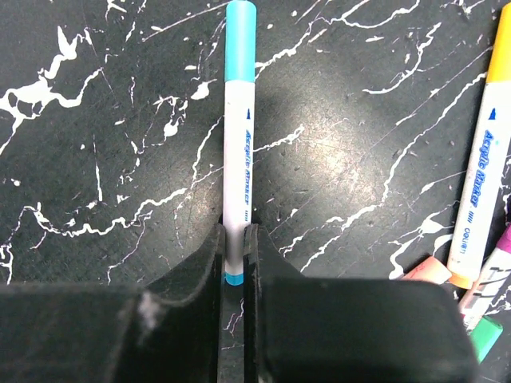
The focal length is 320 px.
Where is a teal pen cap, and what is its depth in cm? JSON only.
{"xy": [242, 12], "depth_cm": 12.3}
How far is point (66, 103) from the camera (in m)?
0.142
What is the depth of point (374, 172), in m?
0.145
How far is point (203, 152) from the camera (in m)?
0.145
